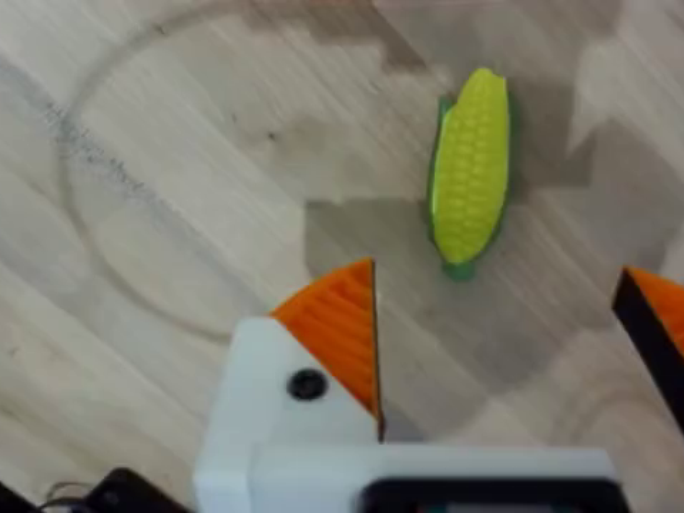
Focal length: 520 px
Operator: Is the width of the vegetable above 6.7 cm?
Robot: no
Operator: What would a ruler say the vegetable is, lengthwise? Reply in plain English.
Robot: About 9.6 cm.
Operator: What's the z-distance of the vegetable from the camera? Reply in plain English.
Robot: Maybe 23.1 cm.
